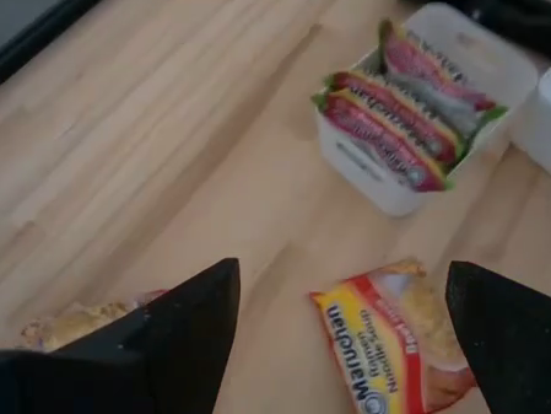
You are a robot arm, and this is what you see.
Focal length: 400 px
The nearer to the camera, of the spot at pixel (492, 10) and the spot at pixel (293, 299), is the spot at pixel (293, 299).
Of the spot at pixel (486, 376) and the spot at pixel (63, 241), the one with the larger depth is the spot at pixel (63, 241).
A straight line from the spot at pixel (344, 329) to the spot at pixel (399, 240) would be 115 millimetres long.
In camera coordinates, the spot at pixel (399, 240) has a depth of 397 millimetres.
Measured in 3D, the distance from the spot at pixel (63, 241) to the spot at pixel (492, 10) is 562 millimetres.
The range from the camera to the spot at pixel (6, 195) is 438 millimetres.
